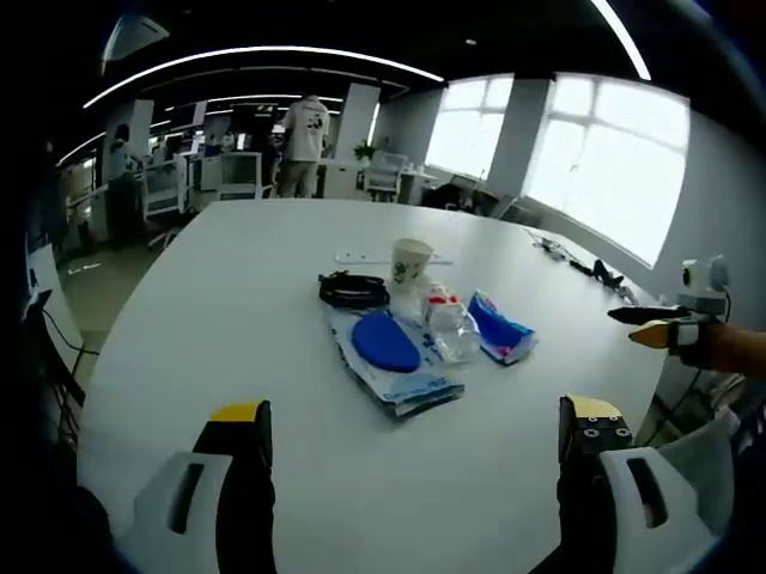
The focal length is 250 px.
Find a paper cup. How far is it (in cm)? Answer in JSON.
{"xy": [411, 257], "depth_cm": 42.6}
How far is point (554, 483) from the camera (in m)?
0.184
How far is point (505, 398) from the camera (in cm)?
29.0
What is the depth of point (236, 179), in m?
1.726
